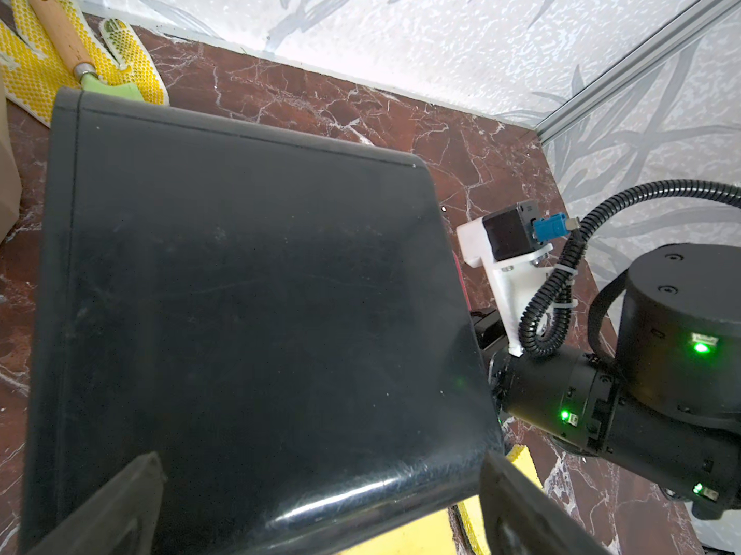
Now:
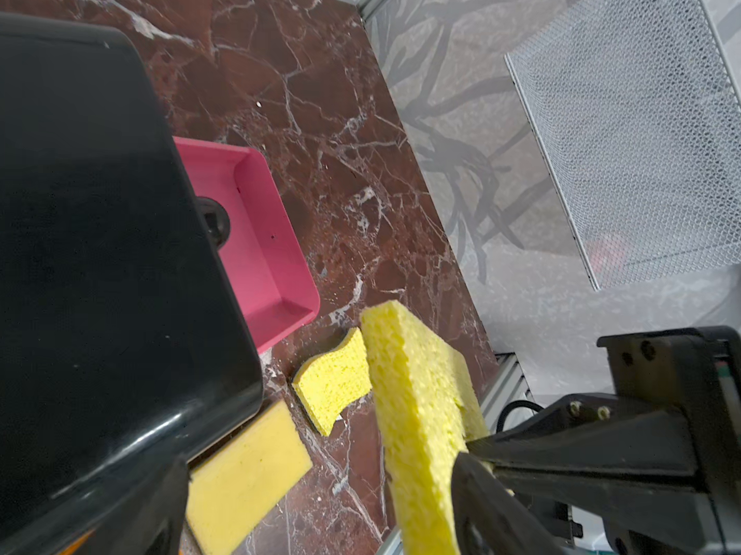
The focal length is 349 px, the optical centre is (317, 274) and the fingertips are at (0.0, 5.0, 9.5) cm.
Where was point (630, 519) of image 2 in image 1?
out of view
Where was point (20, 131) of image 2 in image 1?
[370, 219]
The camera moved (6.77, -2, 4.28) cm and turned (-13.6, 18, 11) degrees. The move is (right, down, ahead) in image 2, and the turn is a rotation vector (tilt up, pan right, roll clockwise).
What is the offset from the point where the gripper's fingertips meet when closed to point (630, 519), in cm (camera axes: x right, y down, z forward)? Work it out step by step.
Same point in image 1: out of view, so can't triangulate
Estimated depth ≈ 13.0 cm
Right of the camera ≈ 11.7 cm
Down from the camera ≈ 8.5 cm
Offset = (right, down, depth) − fingertips = (11.7, 8.5, 13.0) − (0.0, 5.0, 9.5) = (11.7, 3.5, 3.5) cm
Would closing now pinch that exact spot? no
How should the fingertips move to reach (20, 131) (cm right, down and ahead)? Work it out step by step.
Same point in image 1: (370, 219)
Lens distortion: small
Without the rotation = (370, 219) rotated by (13.6, -18, -11) degrees = (238, 129)
Parallax in x = 238 − 20 = 218 px
Pixels from centre = 238 − 317 = -79 px
Depth = (focal length × move right − pixels from centre × move ahead) / parallax = (349 × 6.77 − (-79) × 4.28) / 218 = (2362.73 − (-338.12)) / 218 = 2700.85 / 218 = 12.4 cm
Right of the camera ≈ -10.6 cm
Down from the camera ≈ -4.8 cm
Offset = (right, down, depth) − fingertips = (-10.6, -4.8, 12.4) − (0.0, 5.0, 9.5) = (-10.6, -9.8, 2.9) cm
Would closing now pinch that exact spot? no
